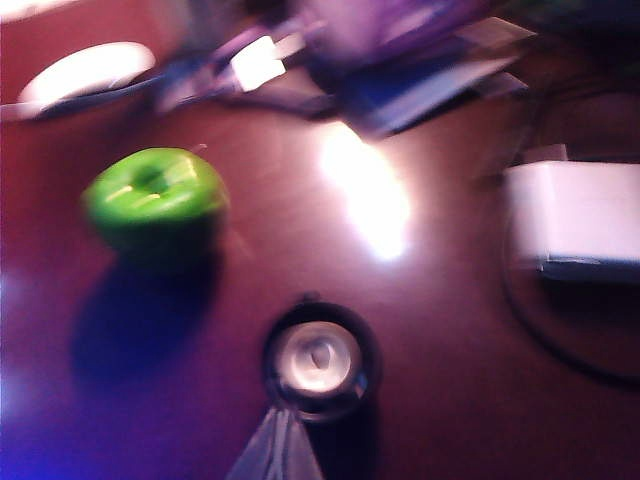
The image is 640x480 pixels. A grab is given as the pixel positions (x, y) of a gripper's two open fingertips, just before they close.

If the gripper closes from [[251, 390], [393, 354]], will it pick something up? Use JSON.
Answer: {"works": true}

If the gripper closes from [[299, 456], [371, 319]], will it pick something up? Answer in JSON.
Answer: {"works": true}

